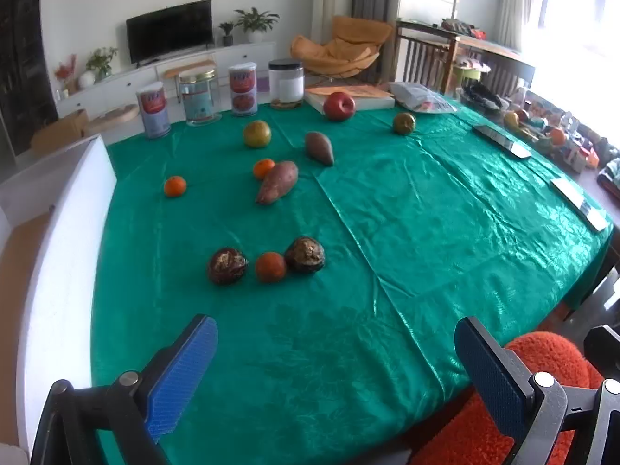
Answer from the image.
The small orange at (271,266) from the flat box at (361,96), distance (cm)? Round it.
Around 54 cm.
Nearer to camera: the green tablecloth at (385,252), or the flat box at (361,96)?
The green tablecloth.
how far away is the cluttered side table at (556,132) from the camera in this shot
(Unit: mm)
Around 726 mm.
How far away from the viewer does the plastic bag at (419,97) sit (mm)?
Around 667 mm.
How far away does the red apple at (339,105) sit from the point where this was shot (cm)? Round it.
Around 56 cm.
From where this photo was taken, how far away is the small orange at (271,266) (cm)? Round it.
Around 28 cm.
